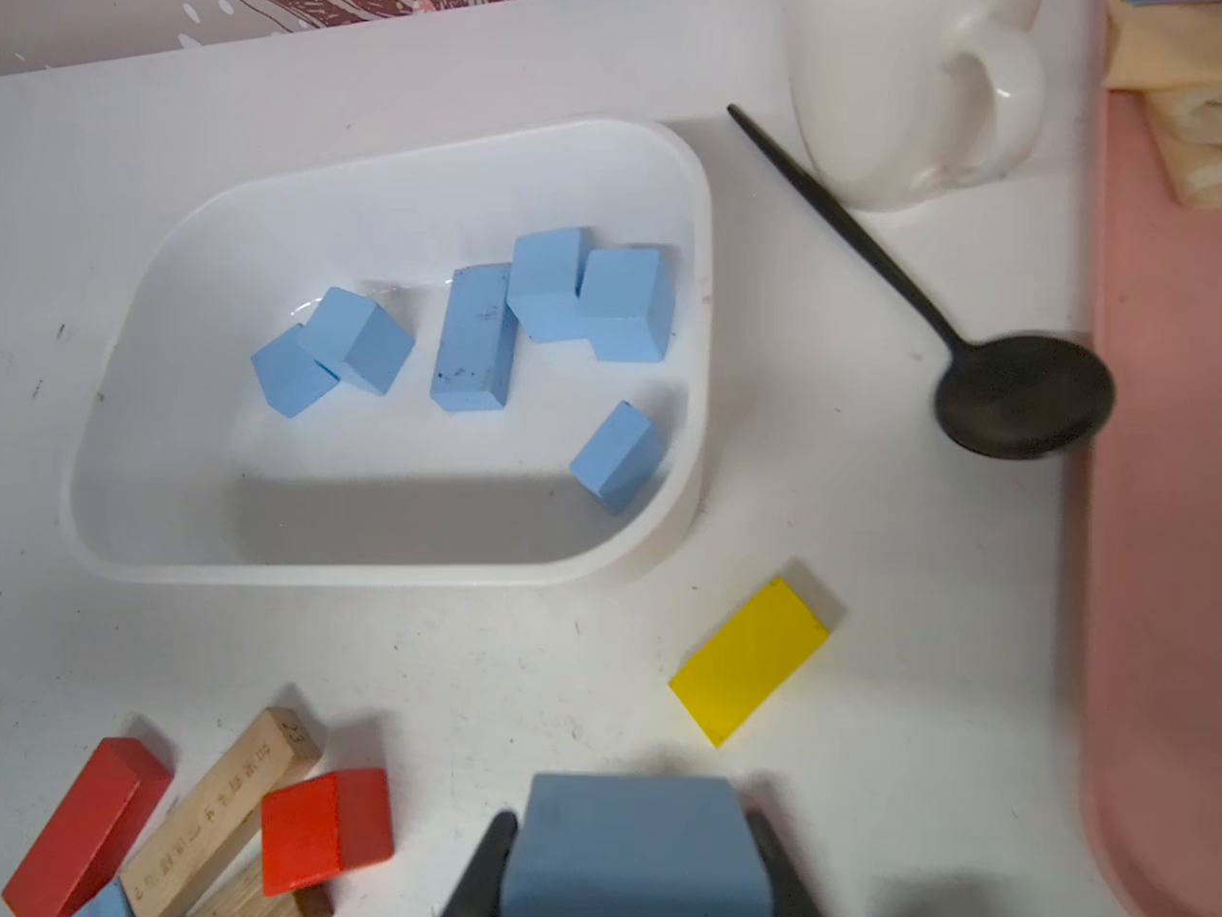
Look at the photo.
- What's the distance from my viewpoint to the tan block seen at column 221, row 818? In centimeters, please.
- 23.6 centimeters
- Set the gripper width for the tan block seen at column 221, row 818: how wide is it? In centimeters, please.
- 2.7 centimeters
